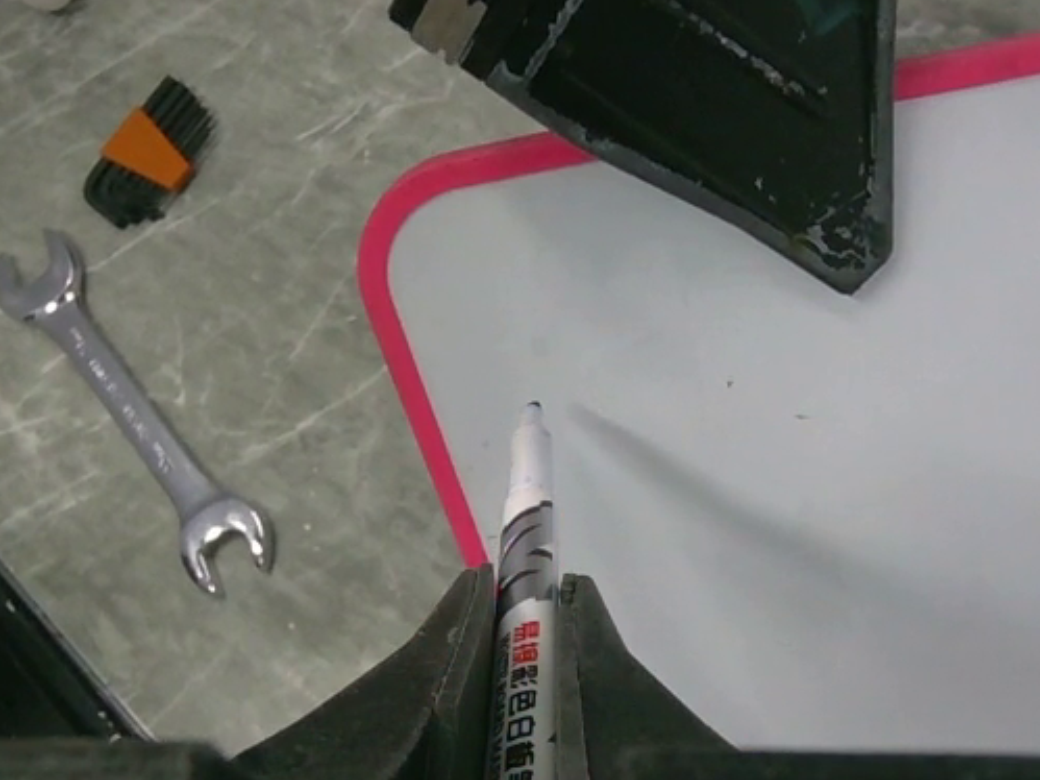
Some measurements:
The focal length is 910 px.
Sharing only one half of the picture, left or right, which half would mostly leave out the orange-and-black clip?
Right
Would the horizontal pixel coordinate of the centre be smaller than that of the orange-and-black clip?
No
